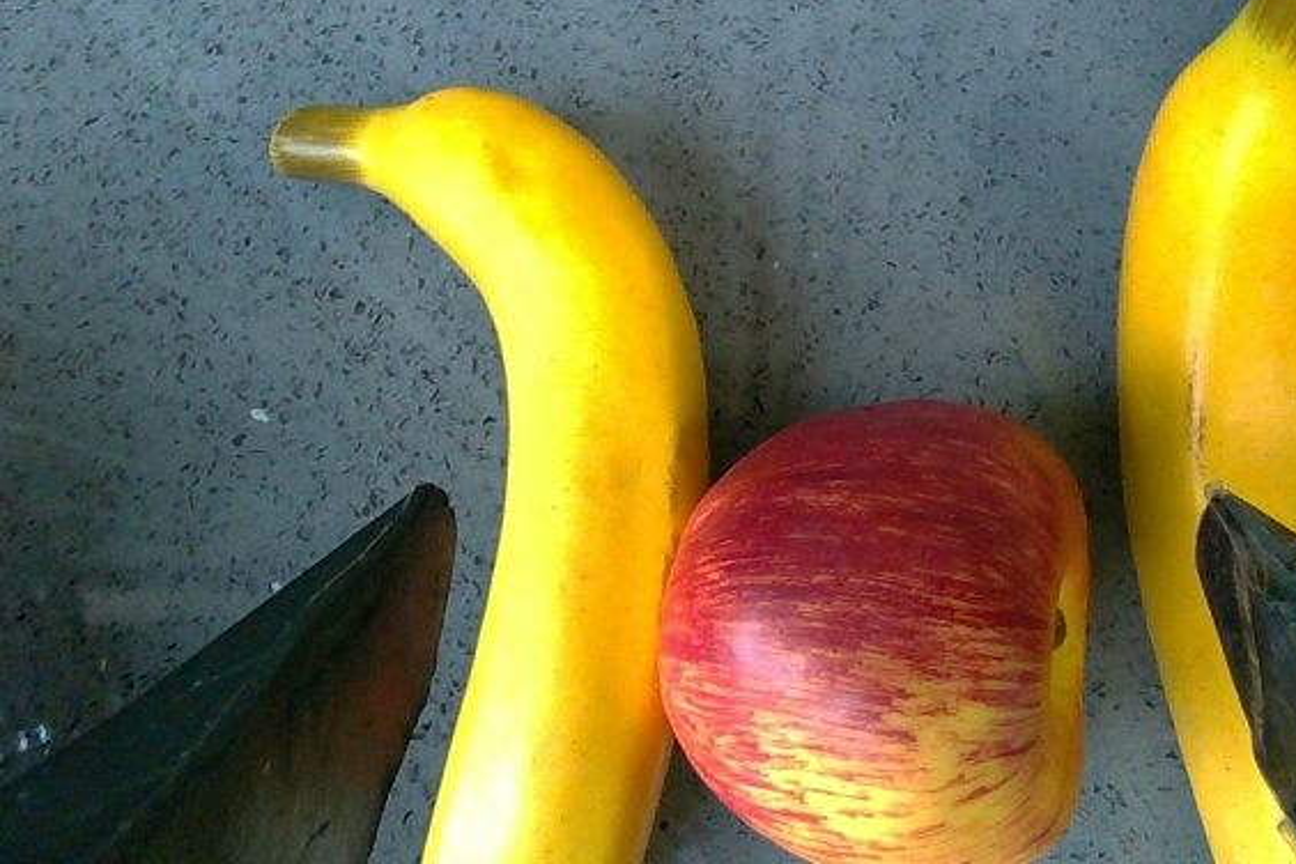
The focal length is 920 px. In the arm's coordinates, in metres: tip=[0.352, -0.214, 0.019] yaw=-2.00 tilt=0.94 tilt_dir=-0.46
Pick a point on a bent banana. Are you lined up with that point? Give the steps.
Bent banana: pixel (587, 453)
Going straight down, the gripper lands at: (784, 561)
Offset right in the image ≈ -0.031 m
Offset up in the image ≈ 0.023 m
Image right, in the arm's axes = (cos(yaw), sin(yaw)) = (cos(-2.00), sin(-2.00)) = (-0.416, -0.909)
Image up, in the arm's axes = (-sin(yaw), cos(yaw)) = (0.909, -0.416)
Move = offset right × image right + offset up × image up = -0.031 × (-0.416, -0.909) + 0.023 × (0.909, -0.416) = (0.034, 0.019) m
Target = tip + move = (0.352, -0.214) + (0.034, 0.019) = (0.386, -0.195) m
Length of the move = √(0.034² + 0.019²) = 0.039 m
Lined up (within 0.02 m)? 0.039 ≥ 0.02, so no
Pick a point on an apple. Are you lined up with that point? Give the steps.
Apple: pixel (874, 644)
Going straight down, the gripper lands at: (784, 561)
Offset right in the image ≈ 0.012 m
Offset up in the image ≈ -0.011 m
Image right, in the arm's axes = (cos(yaw), sin(yaw)) = (cos(-2.00), sin(-2.00)) = (-0.416, -0.909)
Image up, in the arm's axes = (-sin(yaw), cos(yaw)) = (0.909, -0.416)
Move = offset right × image right + offset up × image up = 0.012 × (-0.416, -0.909) + (-0.011) × (0.909, -0.416) = (-0.015, -0.006) m
Target = tip + move = (0.352, -0.214) + (-0.015, -0.006) = (0.337, -0.220) m
Length of the move = √((-0.015)² + (-0.006)²) = 0.016 m
Lined up (within 0.02 m)? 0.016 < 0.02, so yes
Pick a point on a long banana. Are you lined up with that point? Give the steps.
Long banana: pixel (1242, 290)
Going straight down, the gripper lands at: (784, 561)
Offset right in the image ≈ 0.086 m
Offset up in the image ≈ 0.053 m
Image right, in the arm's axes = (cos(yaw), sin(yaw)) = (cos(-2.00), sin(-2.00)) = (-0.416, -0.909)
Image up, in the arm's axes = (-sin(yaw), cos(yaw)) = (0.909, -0.416)
Move = offset right × image right + offset up × image up = 0.086 × (-0.416, -0.909) + 0.053 × (0.909, -0.416) = (0.012, -0.100) m
Target = tip + move = (0.352, -0.214) + (0.012, -0.100) = (0.364, -0.314) m
Length of the move = √(0.012² + (-0.100)²) = 0.101 m
Lined up (within 0.02 m)? 0.101 ≥ 0.02, so no
